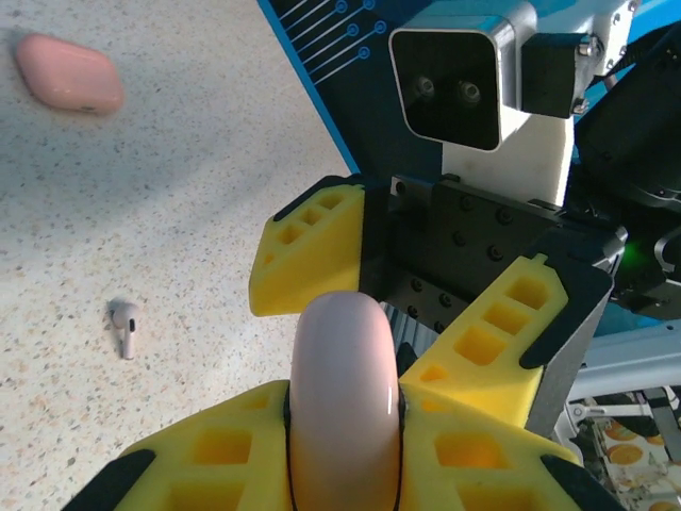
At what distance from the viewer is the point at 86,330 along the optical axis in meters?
0.23

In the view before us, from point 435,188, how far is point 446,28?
2.45 inches

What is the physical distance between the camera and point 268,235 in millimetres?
165

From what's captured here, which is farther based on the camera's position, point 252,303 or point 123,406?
point 123,406

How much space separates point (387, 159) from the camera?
0.71m

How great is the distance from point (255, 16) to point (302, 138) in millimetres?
183

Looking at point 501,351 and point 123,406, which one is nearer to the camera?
point 501,351

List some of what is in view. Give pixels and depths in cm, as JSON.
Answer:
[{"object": "pale pink charging case", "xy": [343, 410], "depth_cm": 6.8}]

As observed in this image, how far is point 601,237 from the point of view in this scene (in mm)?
127

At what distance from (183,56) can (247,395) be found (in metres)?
0.40

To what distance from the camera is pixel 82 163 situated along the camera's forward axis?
0.864 ft

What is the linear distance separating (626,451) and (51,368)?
171.18 inches

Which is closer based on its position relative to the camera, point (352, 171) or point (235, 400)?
point (235, 400)

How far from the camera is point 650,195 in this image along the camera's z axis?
0.595 feet

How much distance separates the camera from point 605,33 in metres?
0.12

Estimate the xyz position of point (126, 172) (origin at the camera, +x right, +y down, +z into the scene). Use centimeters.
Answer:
(-15.1, -5.8, 29.1)

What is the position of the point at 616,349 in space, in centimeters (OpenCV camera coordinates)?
(27.7, 9.5, 41.0)

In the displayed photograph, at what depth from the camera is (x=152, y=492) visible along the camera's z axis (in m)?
0.06
